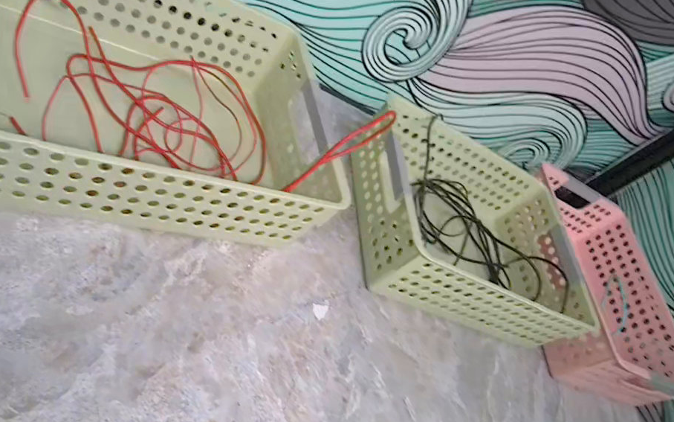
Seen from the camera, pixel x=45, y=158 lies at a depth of 11.3 inches.
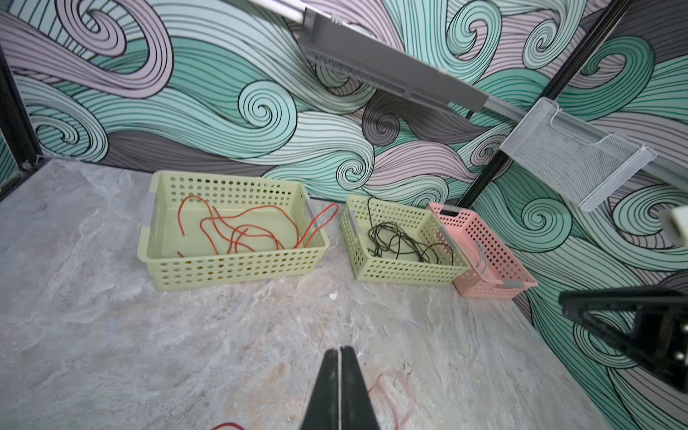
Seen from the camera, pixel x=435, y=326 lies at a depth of 20.7 inches.
